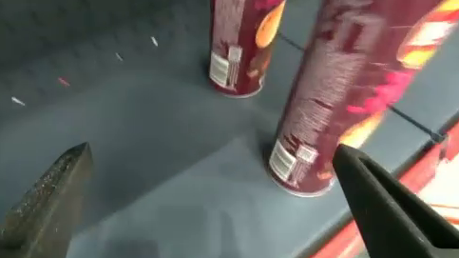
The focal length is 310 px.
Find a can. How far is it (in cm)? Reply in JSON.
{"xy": [379, 34], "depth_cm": 14.3}
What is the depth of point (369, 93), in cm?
17.1
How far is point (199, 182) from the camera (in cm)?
27.8
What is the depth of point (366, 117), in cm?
18.8
